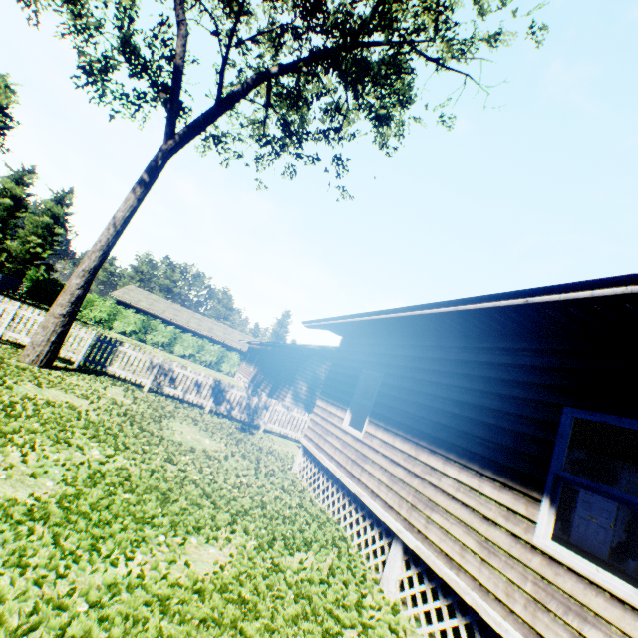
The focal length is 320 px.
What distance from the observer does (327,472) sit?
8.12m

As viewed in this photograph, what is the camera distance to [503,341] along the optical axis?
507 cm

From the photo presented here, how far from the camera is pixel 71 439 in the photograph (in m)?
5.93

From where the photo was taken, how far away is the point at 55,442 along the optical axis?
540 centimetres

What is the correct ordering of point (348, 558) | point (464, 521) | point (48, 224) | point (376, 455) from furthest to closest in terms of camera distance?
point (48, 224) > point (376, 455) > point (348, 558) > point (464, 521)

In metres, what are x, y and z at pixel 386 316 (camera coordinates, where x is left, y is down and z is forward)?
(-1.30, -0.05, 6.15)

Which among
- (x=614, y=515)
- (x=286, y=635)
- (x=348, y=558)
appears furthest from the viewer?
(x=614, y=515)

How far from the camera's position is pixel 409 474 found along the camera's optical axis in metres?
5.61

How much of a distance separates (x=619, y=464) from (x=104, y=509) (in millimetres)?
14923

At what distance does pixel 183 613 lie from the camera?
3172 millimetres

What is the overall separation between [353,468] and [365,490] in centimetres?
70

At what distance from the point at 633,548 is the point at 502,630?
10.7 metres

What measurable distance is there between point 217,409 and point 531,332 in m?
11.9

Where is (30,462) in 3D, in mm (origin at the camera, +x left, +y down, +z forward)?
(4265, 2114, 4715)

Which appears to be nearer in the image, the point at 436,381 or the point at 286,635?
the point at 286,635

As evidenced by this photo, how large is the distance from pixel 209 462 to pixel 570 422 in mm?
7236

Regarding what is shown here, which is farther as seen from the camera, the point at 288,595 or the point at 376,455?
the point at 376,455

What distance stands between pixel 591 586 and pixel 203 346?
1478 inches

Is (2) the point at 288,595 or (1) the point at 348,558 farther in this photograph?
(1) the point at 348,558

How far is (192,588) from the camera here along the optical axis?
352cm

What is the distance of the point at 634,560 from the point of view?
968cm

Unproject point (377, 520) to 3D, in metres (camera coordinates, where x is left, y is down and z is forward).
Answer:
(-1.08, 3.75, 5.93)

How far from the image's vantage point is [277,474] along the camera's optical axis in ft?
29.0
